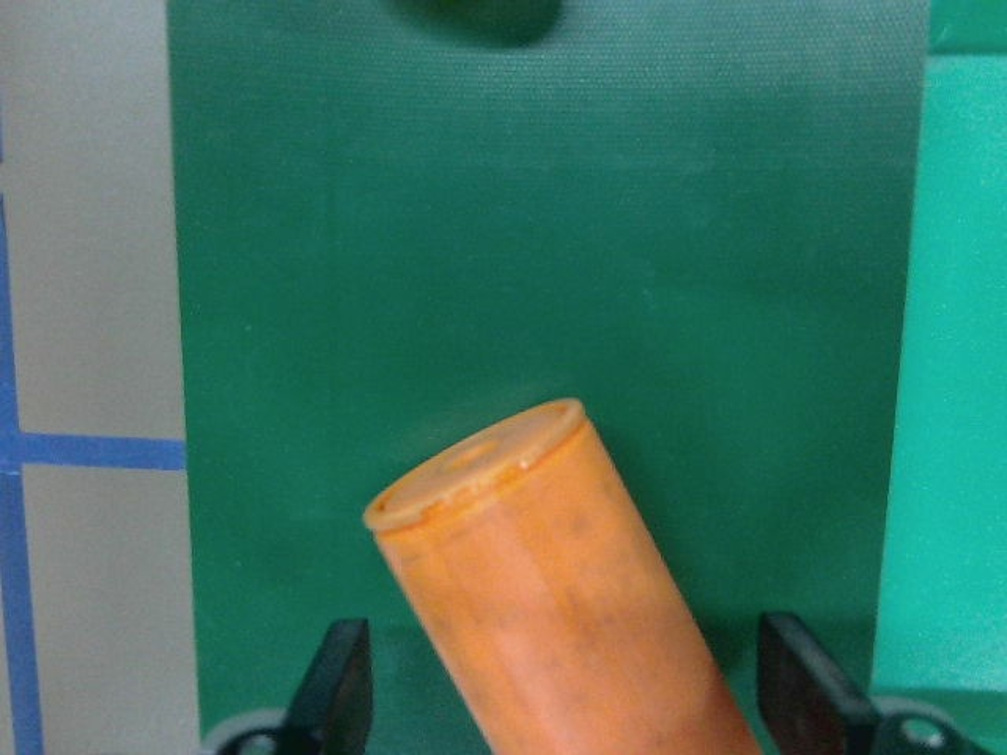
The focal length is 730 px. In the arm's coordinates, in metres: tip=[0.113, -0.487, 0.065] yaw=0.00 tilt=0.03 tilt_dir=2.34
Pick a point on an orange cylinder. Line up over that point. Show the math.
Orange cylinder: pixel (520, 549)
Going straight down, the gripper lands at: (560, 640)
Offset right in the picture ~ -0.008 m
Offset up in the picture ~ 0.031 m
Picture right, in the arm's axes = (cos(yaw), sin(yaw)) = (cos(0.00), sin(0.00)) = (1.000, 0.000)
Picture up, in the arm's axes = (-sin(yaw), cos(yaw)) = (0.000, 1.000)
Move = offset right * picture right + offset up * picture up = -0.008 * (1.000, 0.000) + 0.031 * (0.000, 1.000) = (-0.008, 0.031) m
New position = tip + move = (0.113, -0.487) + (-0.008, 0.031) = (0.105, -0.456) m
Distance to move = sqrt((-0.008)**2 + 0.031**2) = 0.032 m
Lined up already (within 0.02 m)? 0.032 >= 0.02, so no
